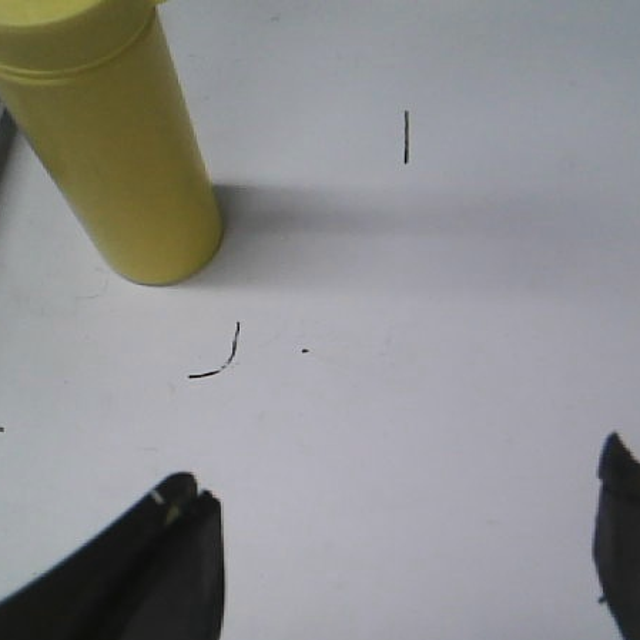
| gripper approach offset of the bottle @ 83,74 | 15.1 cm |
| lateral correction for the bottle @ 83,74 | left |
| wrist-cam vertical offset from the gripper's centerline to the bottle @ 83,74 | 6.7 cm up |
